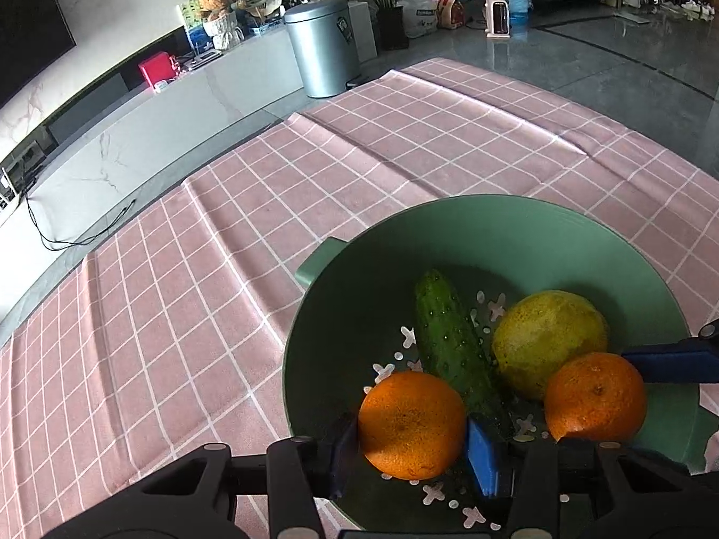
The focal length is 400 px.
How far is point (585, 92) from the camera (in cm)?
124.2
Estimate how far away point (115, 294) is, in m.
0.340
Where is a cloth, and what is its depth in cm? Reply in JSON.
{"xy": [152, 355], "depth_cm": 29.0}
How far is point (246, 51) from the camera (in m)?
1.190
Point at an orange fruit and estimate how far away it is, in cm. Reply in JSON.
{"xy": [412, 420], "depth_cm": 13.8}
